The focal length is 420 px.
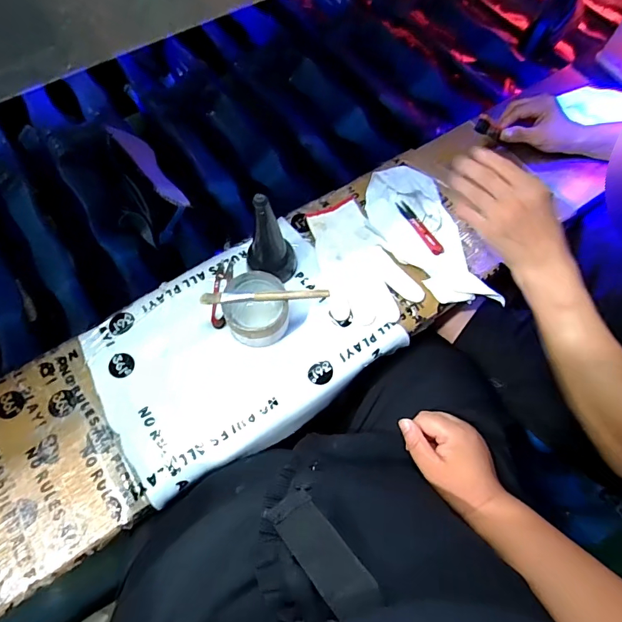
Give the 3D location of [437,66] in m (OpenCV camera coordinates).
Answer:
(0.308, -0.594, 1.031)

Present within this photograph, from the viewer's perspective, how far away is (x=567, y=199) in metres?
0.698

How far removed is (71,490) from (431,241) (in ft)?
1.857

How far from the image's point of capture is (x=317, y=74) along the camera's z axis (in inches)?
35.81

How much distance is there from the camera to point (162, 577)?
1.029 ft

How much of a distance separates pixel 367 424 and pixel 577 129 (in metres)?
0.587

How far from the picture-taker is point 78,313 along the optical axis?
0.638m

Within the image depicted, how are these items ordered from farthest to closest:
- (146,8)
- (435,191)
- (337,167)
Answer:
(337,167) → (435,191) → (146,8)

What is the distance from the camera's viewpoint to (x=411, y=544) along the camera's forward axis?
1.004 feet

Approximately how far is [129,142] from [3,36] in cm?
44.1

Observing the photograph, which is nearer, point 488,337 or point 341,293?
point 341,293

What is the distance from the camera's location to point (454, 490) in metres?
0.430

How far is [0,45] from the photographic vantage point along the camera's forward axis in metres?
0.260

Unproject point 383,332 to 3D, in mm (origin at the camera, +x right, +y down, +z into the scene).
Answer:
(97, 29, 571)

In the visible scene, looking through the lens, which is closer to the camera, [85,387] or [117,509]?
[117,509]

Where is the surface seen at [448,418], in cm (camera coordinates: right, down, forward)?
(14.8, 11.5, 45.4)

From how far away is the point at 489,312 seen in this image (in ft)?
2.256

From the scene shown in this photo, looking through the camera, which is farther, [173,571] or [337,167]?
[337,167]

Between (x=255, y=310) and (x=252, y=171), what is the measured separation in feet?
1.092

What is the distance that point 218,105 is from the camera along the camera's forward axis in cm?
85.2

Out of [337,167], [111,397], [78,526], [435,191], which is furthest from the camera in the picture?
[337,167]

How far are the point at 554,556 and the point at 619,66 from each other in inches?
35.30

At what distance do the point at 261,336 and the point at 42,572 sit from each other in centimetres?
34.4
